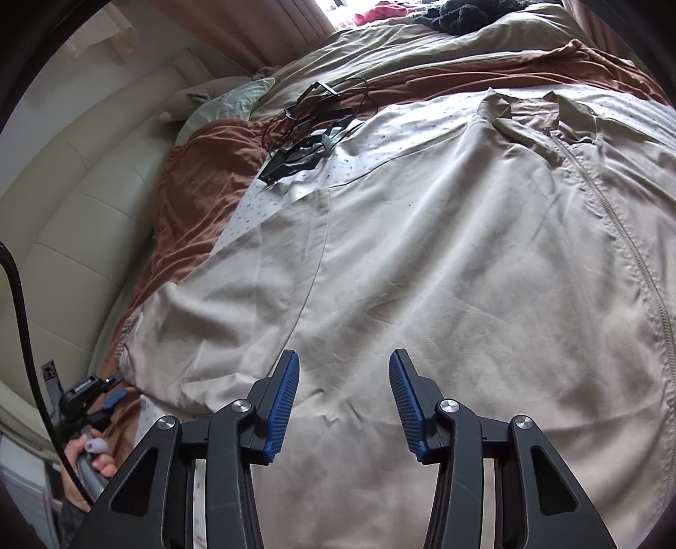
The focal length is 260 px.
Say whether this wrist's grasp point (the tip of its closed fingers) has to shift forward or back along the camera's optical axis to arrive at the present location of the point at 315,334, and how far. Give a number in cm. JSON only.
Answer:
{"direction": "forward", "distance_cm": 6.1}

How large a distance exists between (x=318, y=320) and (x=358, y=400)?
0.239 ft

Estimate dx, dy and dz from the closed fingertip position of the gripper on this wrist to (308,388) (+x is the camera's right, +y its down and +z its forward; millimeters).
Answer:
(-23, 27, 33)

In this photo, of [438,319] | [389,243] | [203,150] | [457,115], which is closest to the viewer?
[438,319]

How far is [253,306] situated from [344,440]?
6.81 inches

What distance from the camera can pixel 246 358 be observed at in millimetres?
226

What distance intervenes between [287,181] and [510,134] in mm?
344

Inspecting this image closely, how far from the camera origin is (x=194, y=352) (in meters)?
0.27

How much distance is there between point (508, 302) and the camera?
0.14 metres

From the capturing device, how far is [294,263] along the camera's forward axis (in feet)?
0.88

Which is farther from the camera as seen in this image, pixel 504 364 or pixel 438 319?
pixel 438 319

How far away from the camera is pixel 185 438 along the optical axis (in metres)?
0.06

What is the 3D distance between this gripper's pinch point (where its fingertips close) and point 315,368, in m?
0.05

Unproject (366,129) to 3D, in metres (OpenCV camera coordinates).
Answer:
(0.041, -0.268, 0.371)

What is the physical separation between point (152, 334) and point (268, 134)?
0.54m

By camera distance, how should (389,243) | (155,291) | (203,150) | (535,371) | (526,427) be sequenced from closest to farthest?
(526,427) < (535,371) < (389,243) < (155,291) < (203,150)

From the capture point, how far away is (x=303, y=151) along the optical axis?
42.7 centimetres

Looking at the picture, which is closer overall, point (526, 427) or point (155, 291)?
point (526, 427)

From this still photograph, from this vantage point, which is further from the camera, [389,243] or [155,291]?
[155,291]

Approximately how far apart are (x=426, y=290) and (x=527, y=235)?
0.09m

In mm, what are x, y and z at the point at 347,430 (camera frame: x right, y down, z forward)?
(4, 81, 135)

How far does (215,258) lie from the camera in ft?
1.22

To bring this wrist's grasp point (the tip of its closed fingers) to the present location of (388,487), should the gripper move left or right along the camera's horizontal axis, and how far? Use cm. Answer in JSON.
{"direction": "right", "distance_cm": 2.5}

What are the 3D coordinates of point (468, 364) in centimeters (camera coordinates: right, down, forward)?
(7.4, 4.3, 13.4)

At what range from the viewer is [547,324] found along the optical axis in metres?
0.12

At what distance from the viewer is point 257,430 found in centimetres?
7.2

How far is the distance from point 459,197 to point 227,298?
0.900 feet
